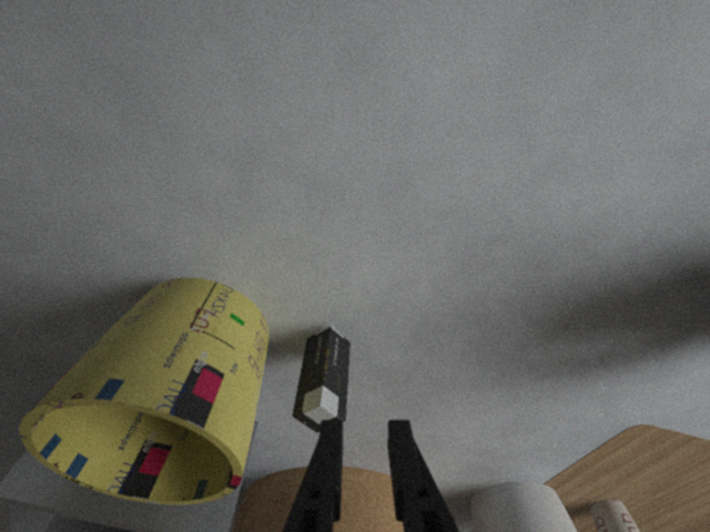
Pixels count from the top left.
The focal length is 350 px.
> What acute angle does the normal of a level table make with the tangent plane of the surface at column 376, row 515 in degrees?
around 3 deg
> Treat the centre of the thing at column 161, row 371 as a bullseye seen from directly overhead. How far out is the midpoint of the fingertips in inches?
around 4.1 inches
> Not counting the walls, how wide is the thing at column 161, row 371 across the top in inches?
around 3.1 inches
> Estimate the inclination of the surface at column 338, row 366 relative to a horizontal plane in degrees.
around 90 deg
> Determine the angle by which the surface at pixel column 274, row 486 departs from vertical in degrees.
around 3 deg
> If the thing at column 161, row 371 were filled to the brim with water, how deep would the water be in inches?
around 2.9 inches
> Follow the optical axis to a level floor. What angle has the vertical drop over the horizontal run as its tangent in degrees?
around 54 deg
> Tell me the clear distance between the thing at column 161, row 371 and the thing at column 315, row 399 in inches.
around 0.7 inches
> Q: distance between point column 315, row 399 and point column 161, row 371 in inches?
around 2.6 inches
